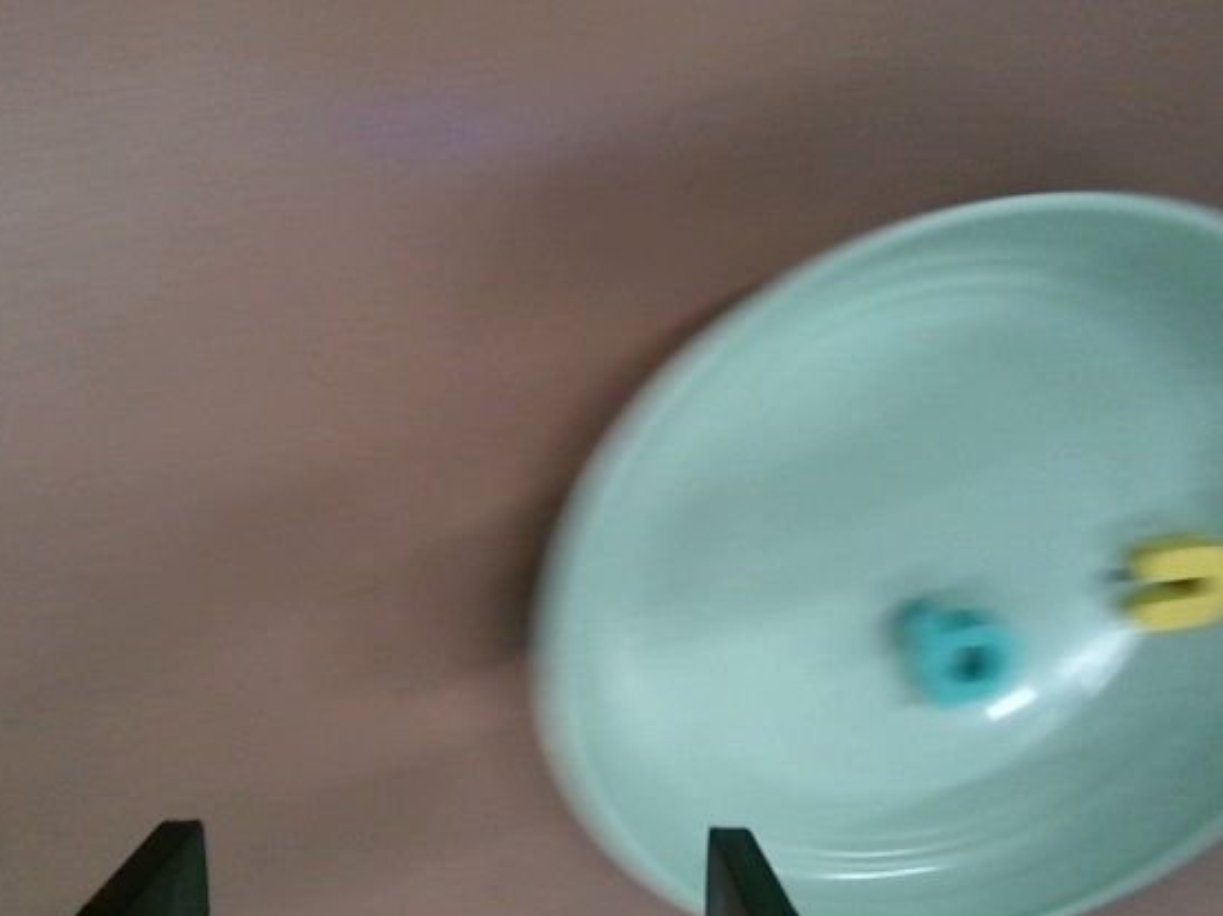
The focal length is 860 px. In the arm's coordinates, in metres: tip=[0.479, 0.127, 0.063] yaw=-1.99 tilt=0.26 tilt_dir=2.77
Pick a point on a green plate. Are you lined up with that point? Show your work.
Green plate: at (969, 403)
Where the gripper would land: (473, 661)
Offset right in the picture ≈ 0.120 m
Offset up in the picture ≈ 0.070 m
Picture right, in the arm's axes = (cos(yaw), sin(yaw)) = (cos(-1.99), sin(-1.99)) = (-0.407, -0.913)
Picture up, in the arm's axes = (-sin(yaw), cos(yaw)) = (0.913, -0.407)
Move = offset right · picture right + offset up · picture up = 0.120 · (-0.407, -0.913) + 0.070 · (0.913, -0.407) = (0.015, -0.138) m
New position = tip + move = (0.479, 0.127) + (0.015, -0.138) = (0.494, -0.011) m
Length of the move = √(0.015² + (-0.138)²) = 0.139 m
Lined up (within 0.02 m)? 0.139 ≥ 0.02, so no
